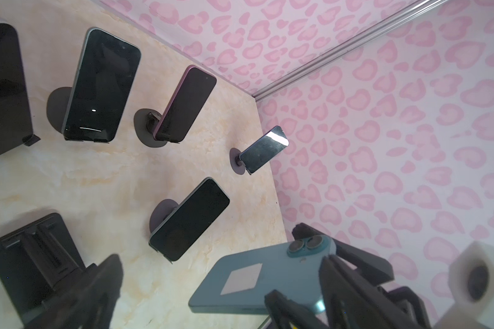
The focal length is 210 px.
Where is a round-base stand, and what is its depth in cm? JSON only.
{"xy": [233, 152], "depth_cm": 66.3}
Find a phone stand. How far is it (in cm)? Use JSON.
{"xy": [147, 116], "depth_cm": 44.3}
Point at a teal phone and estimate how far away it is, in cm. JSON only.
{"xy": [281, 267], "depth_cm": 17.5}
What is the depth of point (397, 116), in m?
0.66
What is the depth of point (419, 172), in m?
0.62
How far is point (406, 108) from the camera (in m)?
0.65
